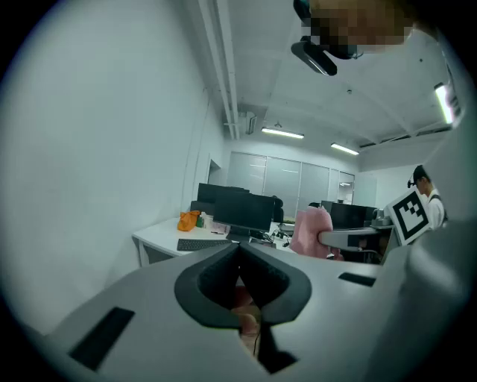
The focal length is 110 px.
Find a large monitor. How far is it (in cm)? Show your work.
Location: (249, 211)
Endpoints: (216, 205), (271, 215)
Apparent size = √((271 - 216)² + (215 - 205)²) = 56 px
Physical size ≈ 52.5 cm
Distance from the camera = focal length · physical size / apparent size = 110 · 52.5 / 56 = 103.1 cm
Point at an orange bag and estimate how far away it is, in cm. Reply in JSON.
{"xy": [188, 221], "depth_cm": 97.6}
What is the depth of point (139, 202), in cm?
75.8
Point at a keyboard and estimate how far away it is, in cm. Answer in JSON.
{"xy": [184, 245], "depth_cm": 70.2}
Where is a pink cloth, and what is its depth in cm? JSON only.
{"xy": [314, 221], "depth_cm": 18.3}
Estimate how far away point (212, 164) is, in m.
2.982
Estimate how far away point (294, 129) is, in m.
3.528
